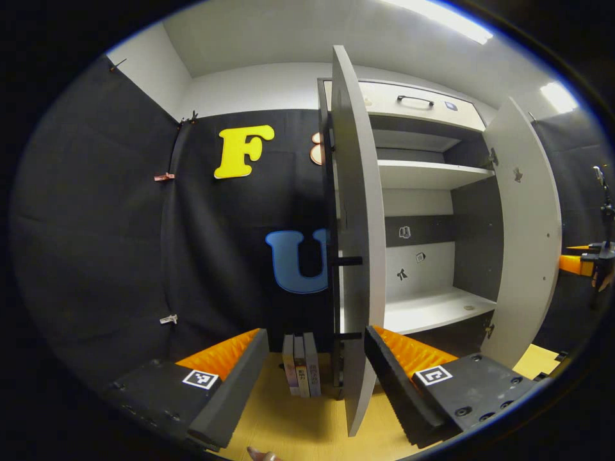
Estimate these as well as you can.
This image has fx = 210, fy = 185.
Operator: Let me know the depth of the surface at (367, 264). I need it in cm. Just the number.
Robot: 17.3
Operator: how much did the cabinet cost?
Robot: i can't tell the cabinet's price from a photo.
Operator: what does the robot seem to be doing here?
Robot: maybe opening or closing a cabinet
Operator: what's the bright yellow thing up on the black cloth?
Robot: a letter f
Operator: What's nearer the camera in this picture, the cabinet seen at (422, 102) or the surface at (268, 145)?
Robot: cabinet seen at (422, 102)
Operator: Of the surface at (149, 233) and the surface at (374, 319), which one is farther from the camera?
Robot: surface at (149, 233)
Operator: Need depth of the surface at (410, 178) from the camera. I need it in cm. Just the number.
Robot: 53.7
